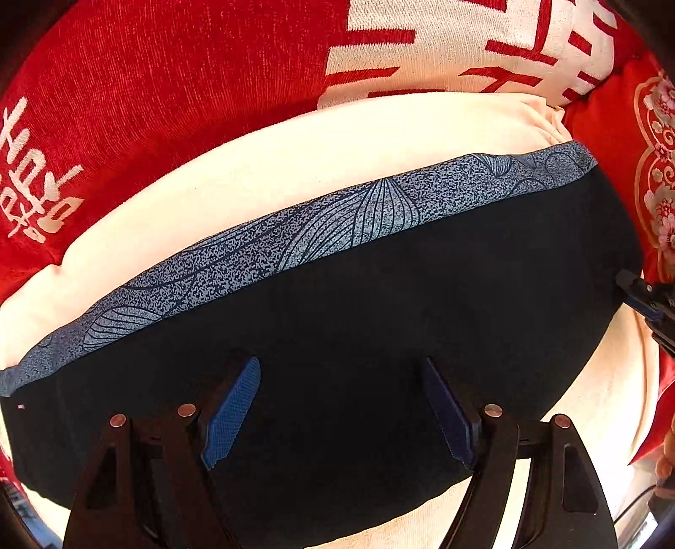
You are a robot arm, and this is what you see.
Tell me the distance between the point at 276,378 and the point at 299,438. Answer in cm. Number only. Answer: 3.3
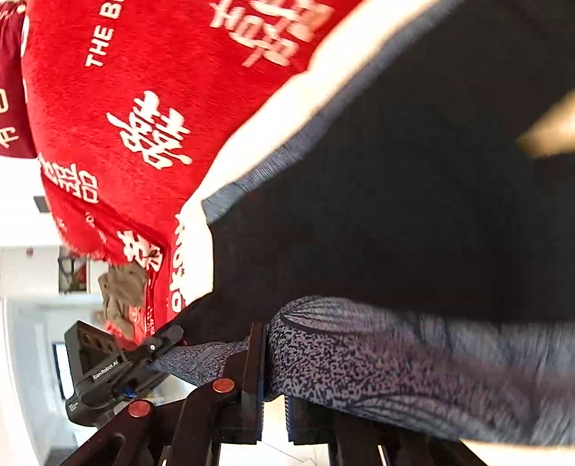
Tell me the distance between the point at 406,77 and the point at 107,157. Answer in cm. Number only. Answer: 64.6
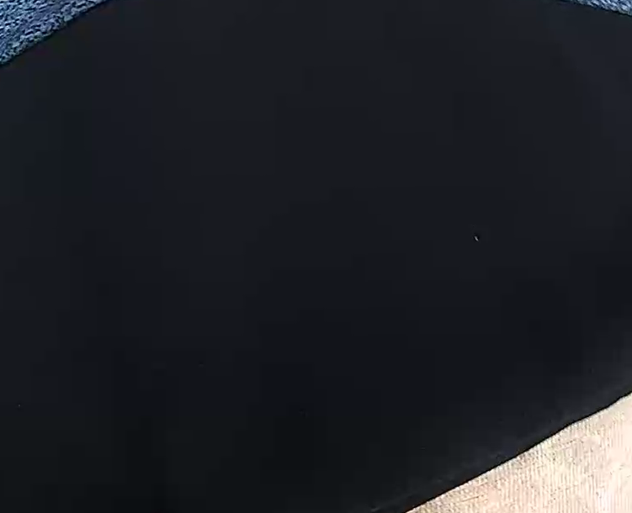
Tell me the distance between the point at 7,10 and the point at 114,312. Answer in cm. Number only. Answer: 13.5
